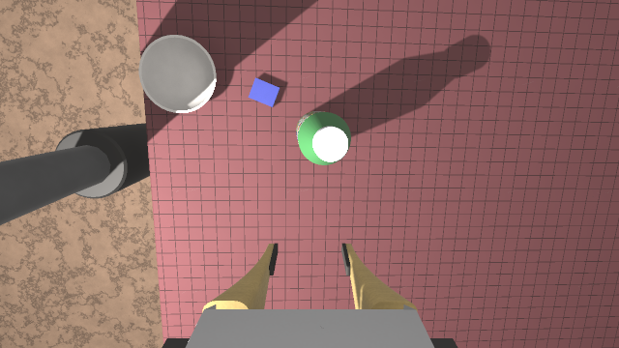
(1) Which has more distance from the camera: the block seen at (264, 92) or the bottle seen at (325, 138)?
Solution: the block
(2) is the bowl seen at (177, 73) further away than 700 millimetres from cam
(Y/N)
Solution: N
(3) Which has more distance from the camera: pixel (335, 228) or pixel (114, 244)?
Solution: pixel (114, 244)
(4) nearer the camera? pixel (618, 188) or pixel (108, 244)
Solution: pixel (618, 188)
